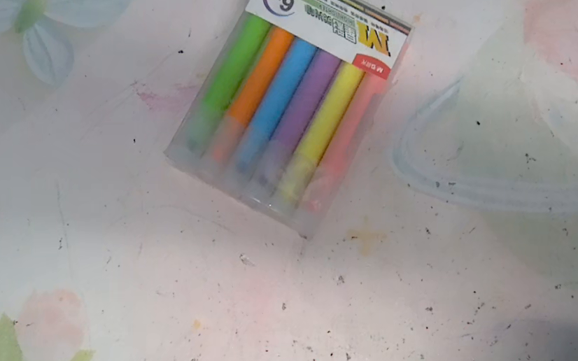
Input: Is point [22, 135] in excess of 100 millimeters from the lens? Answer yes or no.
Output: yes
Input: Give me the range from the camera to point [276, 296]. Answer in mm. Just the number.
Output: 280
Input: Which is nearer in depth, point [318, 289] or point [180, 99]?
Output: point [318, 289]
